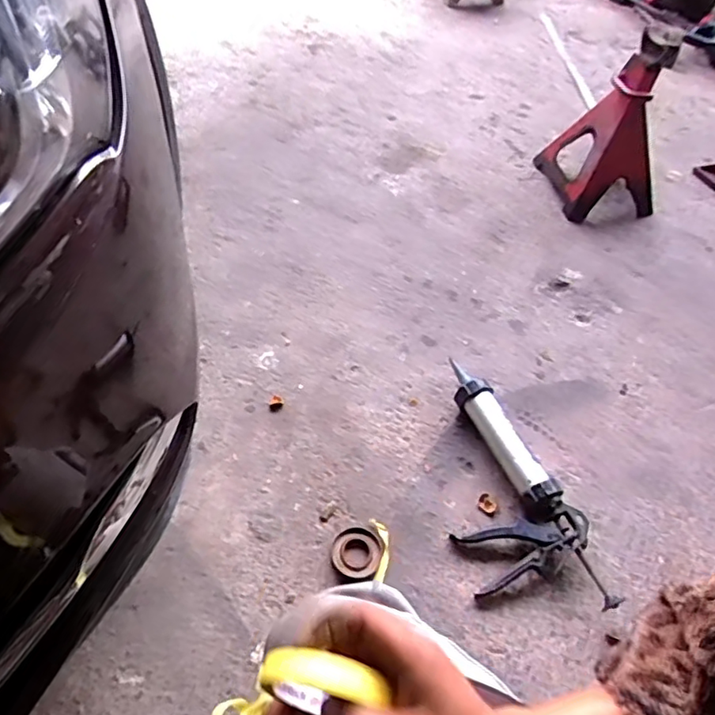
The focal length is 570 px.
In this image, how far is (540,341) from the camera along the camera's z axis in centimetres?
114.9

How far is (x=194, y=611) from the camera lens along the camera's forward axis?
810 millimetres

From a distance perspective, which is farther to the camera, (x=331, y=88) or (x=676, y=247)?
(x=331, y=88)

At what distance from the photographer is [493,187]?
146.0 cm

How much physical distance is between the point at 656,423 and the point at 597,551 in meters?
0.296

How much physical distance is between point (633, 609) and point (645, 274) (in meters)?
0.752

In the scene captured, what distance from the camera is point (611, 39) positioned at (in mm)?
1884

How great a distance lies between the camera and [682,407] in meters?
1.059

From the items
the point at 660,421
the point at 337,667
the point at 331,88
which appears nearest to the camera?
the point at 337,667

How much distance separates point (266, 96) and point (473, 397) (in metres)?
1.147

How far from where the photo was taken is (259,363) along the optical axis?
3.542 ft

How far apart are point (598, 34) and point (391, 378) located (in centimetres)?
157.0

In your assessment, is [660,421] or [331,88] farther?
[331,88]

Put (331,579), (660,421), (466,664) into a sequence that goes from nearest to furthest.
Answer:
1. (466,664)
2. (331,579)
3. (660,421)

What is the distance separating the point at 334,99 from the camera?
1650 millimetres

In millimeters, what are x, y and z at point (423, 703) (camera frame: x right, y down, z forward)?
(37, 195, 319)

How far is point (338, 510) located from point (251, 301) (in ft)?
1.589

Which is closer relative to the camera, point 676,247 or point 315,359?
point 315,359

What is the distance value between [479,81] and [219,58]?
0.783 m

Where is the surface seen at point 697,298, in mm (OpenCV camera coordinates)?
(743, -129, 1238)

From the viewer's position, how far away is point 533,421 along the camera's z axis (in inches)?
40.78

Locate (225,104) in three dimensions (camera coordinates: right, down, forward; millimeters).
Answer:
(-378, -727, 1628)

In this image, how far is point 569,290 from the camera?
4.099 feet
